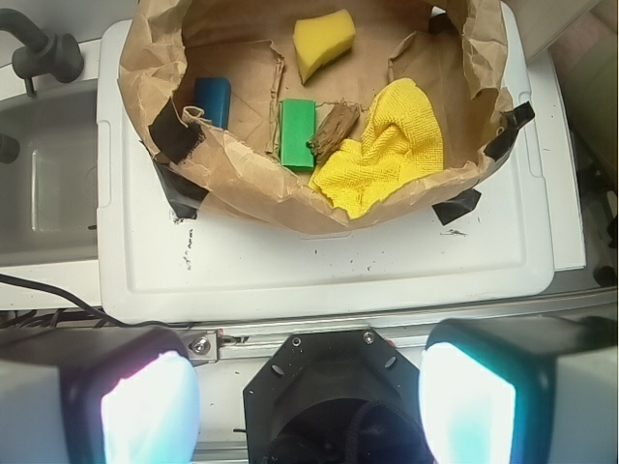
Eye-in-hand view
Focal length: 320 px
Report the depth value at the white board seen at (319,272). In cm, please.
28.2 centimetres or so.
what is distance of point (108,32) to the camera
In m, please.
Roughly 0.303 metres.
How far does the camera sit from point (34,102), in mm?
317 millimetres.
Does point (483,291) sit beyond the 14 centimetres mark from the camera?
Yes
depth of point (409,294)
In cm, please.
It's roughly 27.8 centimetres from the lens.
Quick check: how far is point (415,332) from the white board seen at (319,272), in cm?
Just about 10.0 centimetres.
